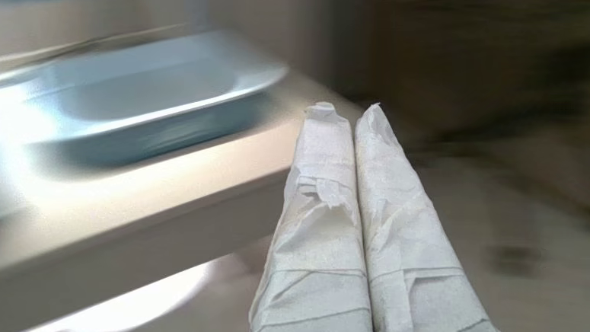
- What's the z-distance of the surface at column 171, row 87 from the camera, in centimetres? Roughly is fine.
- approx. 87 centimeters
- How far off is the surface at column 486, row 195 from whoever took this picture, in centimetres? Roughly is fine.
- approx. 208 centimeters
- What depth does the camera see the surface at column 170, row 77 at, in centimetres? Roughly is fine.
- approx. 91 centimeters
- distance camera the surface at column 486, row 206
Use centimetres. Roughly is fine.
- approx. 203 centimeters
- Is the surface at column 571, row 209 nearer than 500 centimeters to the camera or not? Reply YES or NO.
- YES
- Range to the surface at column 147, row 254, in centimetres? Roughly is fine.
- approx. 59 centimeters
